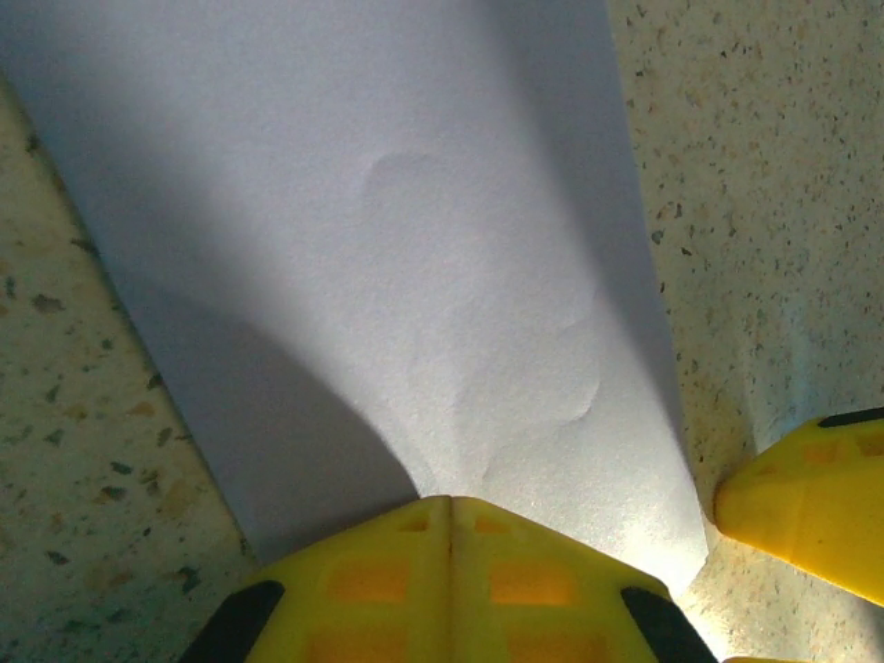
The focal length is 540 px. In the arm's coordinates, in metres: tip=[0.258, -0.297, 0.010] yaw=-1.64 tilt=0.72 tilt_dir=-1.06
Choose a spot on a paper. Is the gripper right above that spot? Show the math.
Paper: at (361, 210)
Where the gripper would land: (443, 524)
Error right in the image ~ -0.015 m
Error up in the image ~ 0.053 m
Image right, in the arm's axes = (cos(yaw), sin(yaw)) = (cos(-1.64), sin(-1.64)) = (-0.069, -0.998)
Image up, in the arm's axes = (-sin(yaw), cos(yaw)) = (0.998, -0.069)
Move = error right * image right + error up * image up = -0.015 * (-0.069, -0.998) + 0.053 * (0.998, -0.069) = (0.054, 0.011) m
Goal = tip + move = (0.258, -0.297) + (0.054, 0.011) = (0.312, -0.286) m
Distance to move = sqrt(0.054**2 + 0.011**2) = 0.055 m
Lined up (within 0.02 m)? 0.055 >= 0.02, so no
